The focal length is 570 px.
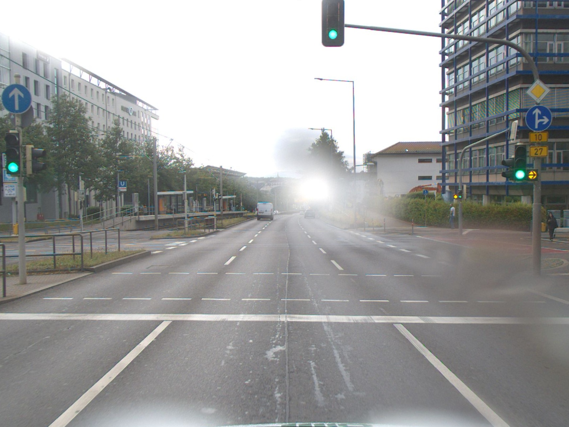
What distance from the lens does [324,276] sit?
13.5 metres

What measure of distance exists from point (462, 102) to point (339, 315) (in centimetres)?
4950

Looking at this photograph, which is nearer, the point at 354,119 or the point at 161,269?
the point at 161,269

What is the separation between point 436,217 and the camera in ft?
150

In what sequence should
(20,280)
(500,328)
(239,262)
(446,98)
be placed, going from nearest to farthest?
(500,328), (20,280), (239,262), (446,98)

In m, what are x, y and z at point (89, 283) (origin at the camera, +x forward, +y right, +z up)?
(12.16, -4.09, -1.41)

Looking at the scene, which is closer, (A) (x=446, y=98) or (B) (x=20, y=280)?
(B) (x=20, y=280)

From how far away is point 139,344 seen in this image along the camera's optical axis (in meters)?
6.58

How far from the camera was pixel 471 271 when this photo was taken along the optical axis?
48.7 ft

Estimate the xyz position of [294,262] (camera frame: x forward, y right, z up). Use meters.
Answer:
(17.16, 0.30, -1.39)

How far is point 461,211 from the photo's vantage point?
4184cm

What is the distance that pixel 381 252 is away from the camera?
70.8ft

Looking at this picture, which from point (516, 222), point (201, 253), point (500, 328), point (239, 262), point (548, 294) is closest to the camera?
point (500, 328)

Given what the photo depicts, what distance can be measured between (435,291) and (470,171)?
41.4m

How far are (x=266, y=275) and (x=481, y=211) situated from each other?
30001 mm

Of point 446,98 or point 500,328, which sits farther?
point 446,98

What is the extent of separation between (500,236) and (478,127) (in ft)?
58.6

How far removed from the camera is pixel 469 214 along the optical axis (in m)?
41.1

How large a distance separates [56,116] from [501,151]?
179ft

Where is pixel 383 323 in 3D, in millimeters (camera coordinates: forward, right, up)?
(7970, 1379, -1460)

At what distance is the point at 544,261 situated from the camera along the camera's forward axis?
53.2 feet

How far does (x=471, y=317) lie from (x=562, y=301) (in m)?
2.57

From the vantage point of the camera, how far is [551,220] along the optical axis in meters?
32.4
